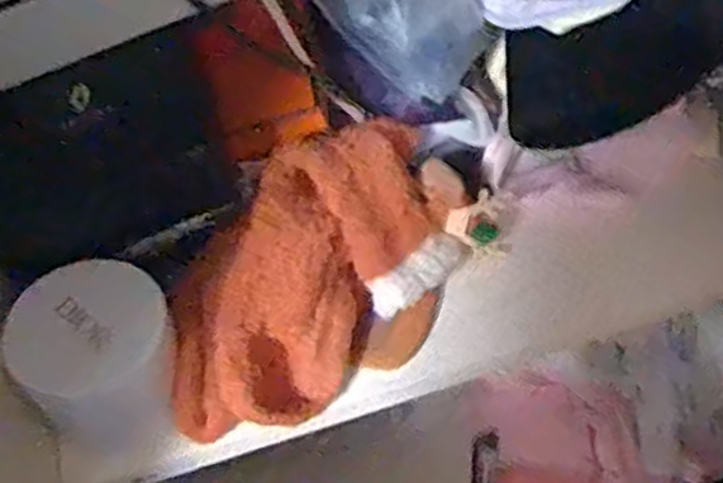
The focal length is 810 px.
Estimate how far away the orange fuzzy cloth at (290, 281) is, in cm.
43.6
